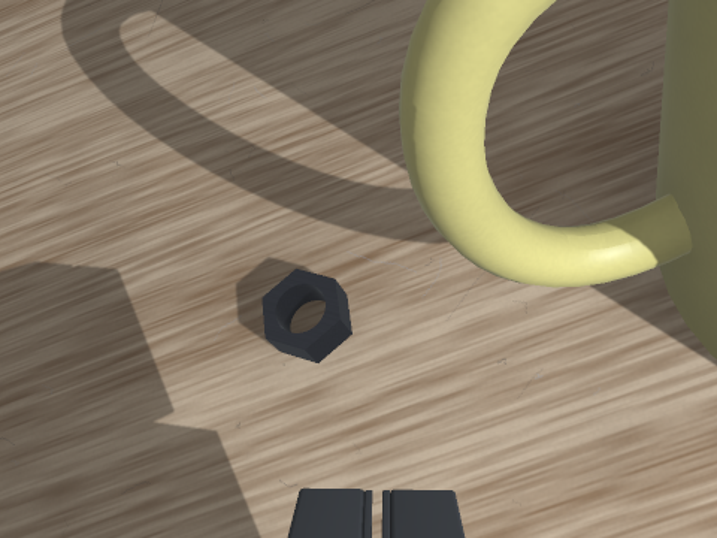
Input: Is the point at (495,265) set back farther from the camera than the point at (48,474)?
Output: Nope.
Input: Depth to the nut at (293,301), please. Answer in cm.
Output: 17
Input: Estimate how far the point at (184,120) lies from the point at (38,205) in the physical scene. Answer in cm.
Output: 4
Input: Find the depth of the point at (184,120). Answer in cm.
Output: 21
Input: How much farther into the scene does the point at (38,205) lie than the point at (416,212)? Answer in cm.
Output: 3
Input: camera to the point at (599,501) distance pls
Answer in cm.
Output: 14
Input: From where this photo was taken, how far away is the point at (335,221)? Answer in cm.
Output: 18
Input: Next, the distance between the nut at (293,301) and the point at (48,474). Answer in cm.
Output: 6
